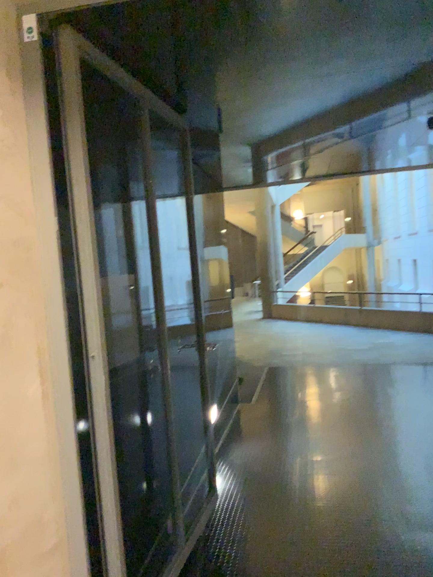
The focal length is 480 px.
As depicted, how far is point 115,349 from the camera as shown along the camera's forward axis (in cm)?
238

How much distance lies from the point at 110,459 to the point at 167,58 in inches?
70.7

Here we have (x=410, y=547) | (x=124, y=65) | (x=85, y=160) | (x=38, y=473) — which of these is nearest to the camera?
(x=38, y=473)

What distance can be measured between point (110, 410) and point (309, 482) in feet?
7.05

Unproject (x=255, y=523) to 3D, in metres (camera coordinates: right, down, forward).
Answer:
(0.24, 1.50, 2.98)

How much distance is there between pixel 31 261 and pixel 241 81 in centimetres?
155

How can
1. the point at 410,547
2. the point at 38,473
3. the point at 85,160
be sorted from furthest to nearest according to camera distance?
the point at 410,547, the point at 85,160, the point at 38,473

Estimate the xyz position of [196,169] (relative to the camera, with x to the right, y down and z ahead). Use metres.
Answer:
(-0.13, -0.74, 3.13)

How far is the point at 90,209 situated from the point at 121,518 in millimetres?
1644

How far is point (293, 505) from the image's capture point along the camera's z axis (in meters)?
3.23

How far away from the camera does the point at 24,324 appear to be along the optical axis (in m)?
1.65

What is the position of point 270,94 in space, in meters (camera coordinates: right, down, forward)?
(0.31, -1.04, 2.67)

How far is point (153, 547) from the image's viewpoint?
2553 millimetres

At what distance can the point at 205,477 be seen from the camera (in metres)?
3.43

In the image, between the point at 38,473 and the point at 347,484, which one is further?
the point at 347,484

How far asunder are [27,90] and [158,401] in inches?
68.1

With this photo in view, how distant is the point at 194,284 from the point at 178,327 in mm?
300

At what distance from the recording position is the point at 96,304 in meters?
1.84

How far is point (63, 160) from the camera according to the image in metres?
1.77

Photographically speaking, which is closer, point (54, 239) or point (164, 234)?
point (54, 239)

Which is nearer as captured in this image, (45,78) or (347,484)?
(45,78)

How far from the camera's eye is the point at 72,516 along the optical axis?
1755mm

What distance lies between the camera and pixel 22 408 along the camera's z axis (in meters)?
1.62
